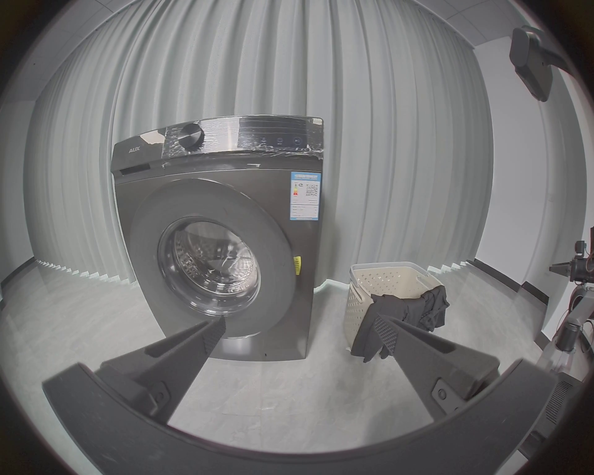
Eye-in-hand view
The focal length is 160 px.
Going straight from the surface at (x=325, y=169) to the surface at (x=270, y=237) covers 64.6 centimeters.
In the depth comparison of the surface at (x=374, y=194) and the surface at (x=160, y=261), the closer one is the surface at (x=160, y=261).
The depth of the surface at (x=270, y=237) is 34.4 centimeters.
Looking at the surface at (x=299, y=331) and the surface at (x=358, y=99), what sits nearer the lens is the surface at (x=299, y=331).
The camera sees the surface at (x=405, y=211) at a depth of 97.9 centimeters.
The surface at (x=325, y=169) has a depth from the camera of 82.9 centimeters.
